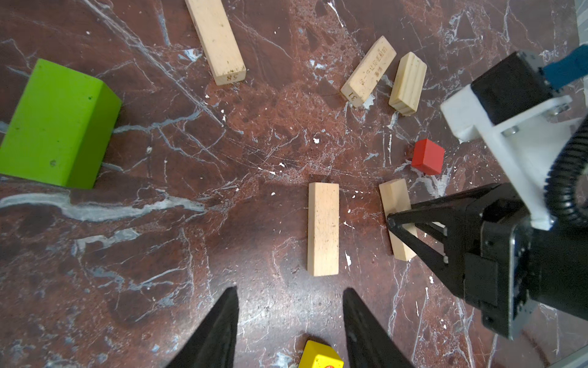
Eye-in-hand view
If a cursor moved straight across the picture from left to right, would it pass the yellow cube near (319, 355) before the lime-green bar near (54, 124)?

No

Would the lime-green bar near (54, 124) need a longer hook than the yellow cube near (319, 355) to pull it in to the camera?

No

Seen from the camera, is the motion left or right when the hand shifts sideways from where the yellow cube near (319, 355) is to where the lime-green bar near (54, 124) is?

Left

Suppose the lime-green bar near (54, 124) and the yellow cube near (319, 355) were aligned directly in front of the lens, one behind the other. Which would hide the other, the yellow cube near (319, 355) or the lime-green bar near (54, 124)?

The lime-green bar

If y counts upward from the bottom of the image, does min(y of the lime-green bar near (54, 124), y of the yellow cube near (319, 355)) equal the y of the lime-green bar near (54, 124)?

No

